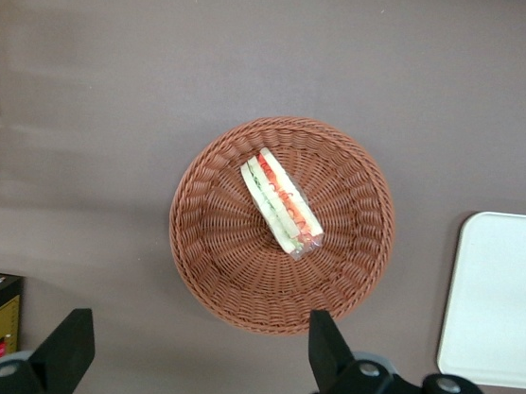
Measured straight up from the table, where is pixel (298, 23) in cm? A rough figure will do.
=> 0
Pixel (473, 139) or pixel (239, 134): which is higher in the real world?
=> pixel (239, 134)
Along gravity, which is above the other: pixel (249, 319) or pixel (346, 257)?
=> pixel (249, 319)
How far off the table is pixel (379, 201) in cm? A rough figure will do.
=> 5
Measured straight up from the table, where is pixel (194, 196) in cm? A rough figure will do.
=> 4
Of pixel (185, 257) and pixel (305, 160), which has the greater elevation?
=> pixel (185, 257)
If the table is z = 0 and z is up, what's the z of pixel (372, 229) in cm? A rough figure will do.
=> 4
